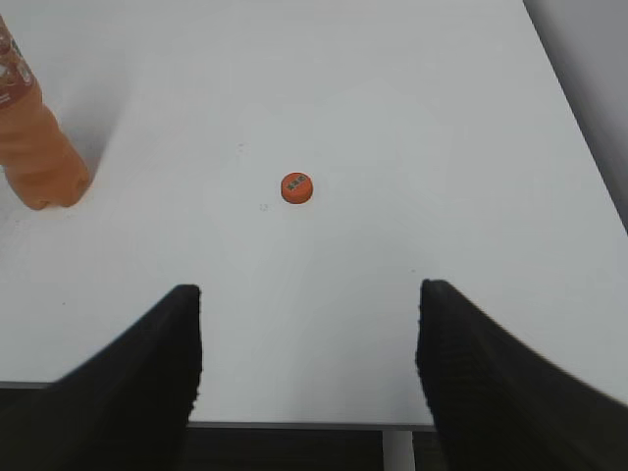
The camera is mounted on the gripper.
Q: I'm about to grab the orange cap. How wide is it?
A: About 2.9 cm.
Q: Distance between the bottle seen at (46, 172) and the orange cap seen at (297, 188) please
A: About 21.8 cm.
